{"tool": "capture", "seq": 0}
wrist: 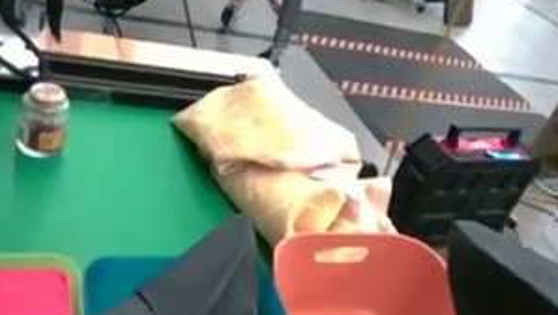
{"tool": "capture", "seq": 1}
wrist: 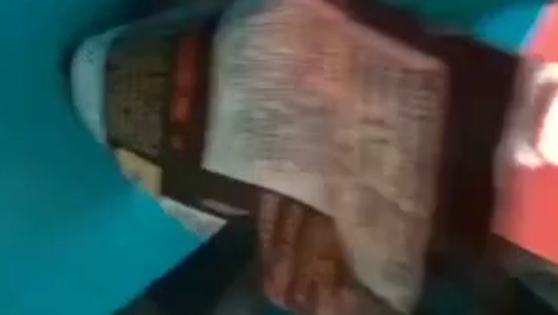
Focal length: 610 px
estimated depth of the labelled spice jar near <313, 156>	0.11 m
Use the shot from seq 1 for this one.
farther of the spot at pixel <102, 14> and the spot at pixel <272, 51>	the spot at pixel <102, 14>
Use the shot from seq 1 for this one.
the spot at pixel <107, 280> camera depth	0.19 m
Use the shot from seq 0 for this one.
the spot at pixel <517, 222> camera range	2.49 m
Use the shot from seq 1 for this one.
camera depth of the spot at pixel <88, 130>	0.16 m
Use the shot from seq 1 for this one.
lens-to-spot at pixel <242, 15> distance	0.12 m
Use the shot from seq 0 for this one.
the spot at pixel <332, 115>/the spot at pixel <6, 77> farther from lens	the spot at pixel <332, 115>
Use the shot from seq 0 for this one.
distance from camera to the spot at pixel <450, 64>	3.86 m
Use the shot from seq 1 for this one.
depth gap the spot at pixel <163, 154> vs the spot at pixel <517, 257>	0.06 m
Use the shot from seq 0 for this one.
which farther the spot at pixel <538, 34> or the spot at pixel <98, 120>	the spot at pixel <538, 34>
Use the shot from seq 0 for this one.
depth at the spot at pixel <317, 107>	2.75 m
